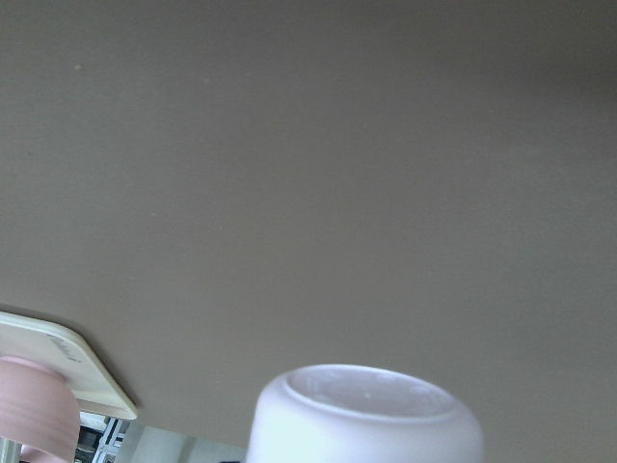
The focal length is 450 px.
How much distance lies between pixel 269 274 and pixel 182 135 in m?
0.122

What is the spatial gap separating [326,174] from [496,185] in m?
0.082

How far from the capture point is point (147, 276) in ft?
1.131

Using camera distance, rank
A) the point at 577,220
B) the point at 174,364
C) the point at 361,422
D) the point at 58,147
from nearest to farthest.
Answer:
the point at 361,422
the point at 577,220
the point at 58,147
the point at 174,364

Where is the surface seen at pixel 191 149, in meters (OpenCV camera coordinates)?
(-0.060, -0.044, 0.230)

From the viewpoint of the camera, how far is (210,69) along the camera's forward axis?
19.1 cm

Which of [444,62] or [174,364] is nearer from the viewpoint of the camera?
[444,62]

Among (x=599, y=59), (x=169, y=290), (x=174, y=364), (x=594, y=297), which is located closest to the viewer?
(x=599, y=59)

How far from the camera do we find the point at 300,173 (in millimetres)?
229

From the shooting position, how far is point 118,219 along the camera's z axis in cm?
29.1

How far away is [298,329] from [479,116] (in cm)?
23.8

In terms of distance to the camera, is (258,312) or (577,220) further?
(258,312)

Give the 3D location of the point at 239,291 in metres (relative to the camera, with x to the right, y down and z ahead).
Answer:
(-0.052, 0.043, 0.338)

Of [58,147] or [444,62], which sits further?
[58,147]

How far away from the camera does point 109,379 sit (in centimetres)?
54.8

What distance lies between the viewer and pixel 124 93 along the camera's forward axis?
20.9 centimetres

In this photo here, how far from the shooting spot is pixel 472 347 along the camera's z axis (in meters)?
0.340

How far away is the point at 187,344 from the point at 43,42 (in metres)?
0.311

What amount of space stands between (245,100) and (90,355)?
0.398m

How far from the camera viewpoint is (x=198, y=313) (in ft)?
1.244

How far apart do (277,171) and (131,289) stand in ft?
0.665

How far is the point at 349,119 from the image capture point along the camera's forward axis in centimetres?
19.8

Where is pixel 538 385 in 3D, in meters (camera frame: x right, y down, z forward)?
(0.191, 0.126, 0.372)
